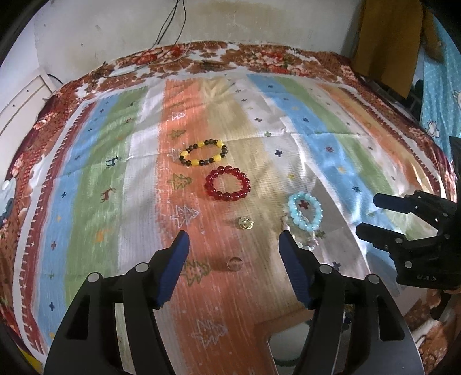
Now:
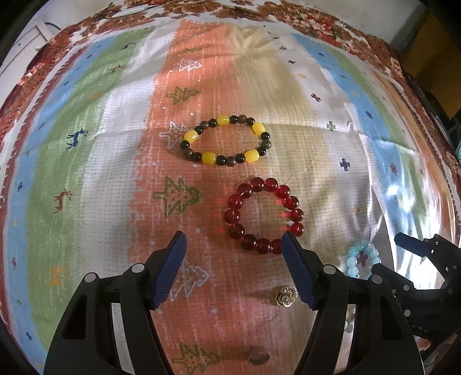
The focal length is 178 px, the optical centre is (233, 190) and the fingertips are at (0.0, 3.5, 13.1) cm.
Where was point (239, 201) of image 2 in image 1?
[212, 178]
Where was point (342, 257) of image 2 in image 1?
[284, 204]
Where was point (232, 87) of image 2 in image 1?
[204, 125]
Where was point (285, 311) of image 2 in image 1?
[247, 232]
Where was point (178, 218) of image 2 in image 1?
[181, 190]
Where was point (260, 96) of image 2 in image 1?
[221, 127]
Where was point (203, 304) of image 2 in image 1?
[196, 228]
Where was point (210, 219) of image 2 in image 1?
[197, 188]
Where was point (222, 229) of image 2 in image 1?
[204, 192]
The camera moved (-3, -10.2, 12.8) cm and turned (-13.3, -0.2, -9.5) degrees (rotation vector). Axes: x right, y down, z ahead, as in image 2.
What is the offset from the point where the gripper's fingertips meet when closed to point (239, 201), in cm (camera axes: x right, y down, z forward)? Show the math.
Match in image 1: (212, 178)
Lens distortion: small
Without the rotation = (212, 178) rotated by (13.3, 0.2, 9.5) degrees = (218, 132)
Parallax in y = 132 − 201 = -69 px
Pixels from centre = 132 − 190 = -58 px
Depth = (focal length × move down − pixels from centre × move ahead) / parallax = (178 × (-10.2) − (-58) × 12.8) / (-69) = (-1815.6 − (-742.4)) / (-69) = -1073.2 / (-69) = 15.6 cm
Right of the camera = (x − centre x) × depth / focal length = (239 − 233) × 15.6 / 178 = 0.5 cm
Down from the camera = (y − centre y) × depth / focal length = (201 − 190) × 15.6 / 178 = 1.0 cm
Offset = (right, down, depth) − fingertips = (0.5, 1.0, 15.6) − (0.0, 3.5, 13.1) = (0.5, -2.5, 2.5) cm
Between the fingers? no
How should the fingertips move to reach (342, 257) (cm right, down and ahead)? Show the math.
Match in image 1: (284, 204)
Lens distortion: too large to triangulate
Estimated depth ≈ 14.9 cm
Right of the camera ≈ 11.2 cm
Down from the camera ≈ 6.9 cm
Offset = (right, down, depth) − fingertips = (11.2, 6.9, 14.9) − (0.0, 3.5, 13.1) = (11.2, 3.4, 1.8) cm
Between the fingers? no
